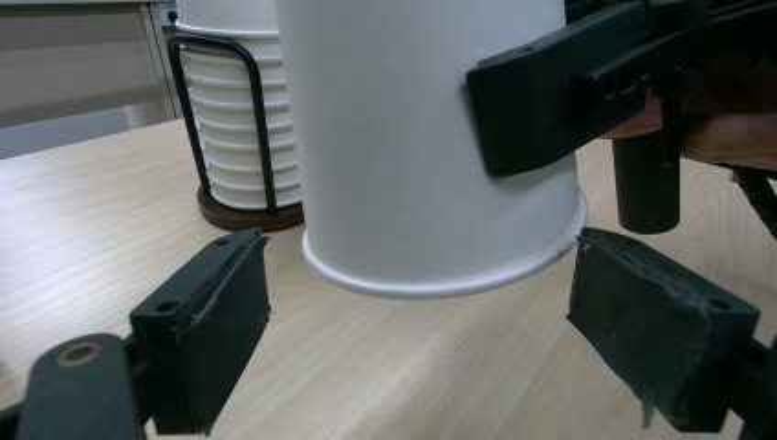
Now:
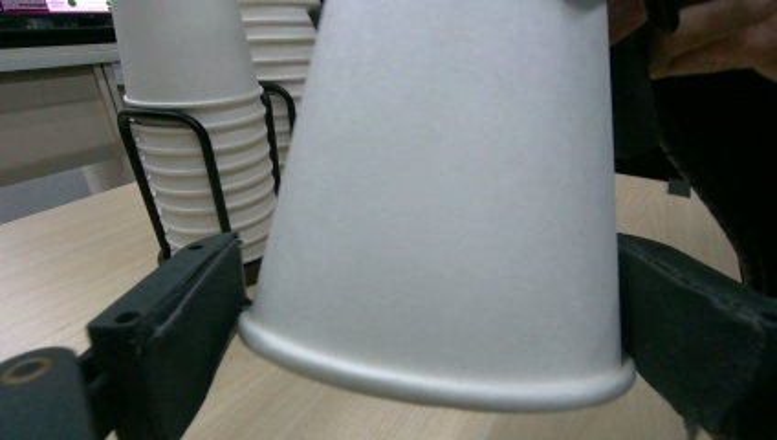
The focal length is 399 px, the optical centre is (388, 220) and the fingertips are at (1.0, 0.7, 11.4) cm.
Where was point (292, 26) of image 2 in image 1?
out of view
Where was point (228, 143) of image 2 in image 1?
[277, 79]
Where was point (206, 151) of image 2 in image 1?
[254, 85]
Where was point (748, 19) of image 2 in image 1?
out of view
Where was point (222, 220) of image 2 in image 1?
[264, 161]
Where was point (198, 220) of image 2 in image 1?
[241, 158]
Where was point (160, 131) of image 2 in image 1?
[210, 59]
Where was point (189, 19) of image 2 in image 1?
out of view
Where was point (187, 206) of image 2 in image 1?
[231, 141]
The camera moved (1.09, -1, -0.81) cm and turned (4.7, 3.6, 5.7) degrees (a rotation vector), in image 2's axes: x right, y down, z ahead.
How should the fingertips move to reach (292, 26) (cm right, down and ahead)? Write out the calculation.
In image 1: out of view, so can't triangulate
Depth ≈ 29.9 cm
Right of the camera = (x − centre x) × depth / focal length = (292 − 388) × 29.9 / 399 = -7.2 cm
Down from the camera = (y − centre y) × depth / focal length = (26 − 220) × 29.9 / 399 = -14.5 cm
From the fingertips = (right, down, depth) − fingertips = (-7.2, -14.5, 29.9) − (1.0, 0.7, 11.4) = (-8.2, -15.2, 18.5) cm
Between the fingers? no
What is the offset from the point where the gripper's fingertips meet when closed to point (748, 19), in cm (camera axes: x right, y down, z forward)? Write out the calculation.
In image 1: out of view, so can't triangulate
Depth ≈ 14.1 cm
Right of the camera = (x − centre x) × depth / focal length = (748 − 388) × 14.1 / 399 = 12.7 cm
Down from the camera = (y − centre y) × depth / focal length = (19 − 220) × 14.1 / 399 = -7.1 cm
From the fingertips = (right, down, depth) − fingertips = (12.7, -7.1, 14.1) − (1.0, 0.7, 11.4) = (11.7, -7.8, 2.7) cm
Between the fingers? no
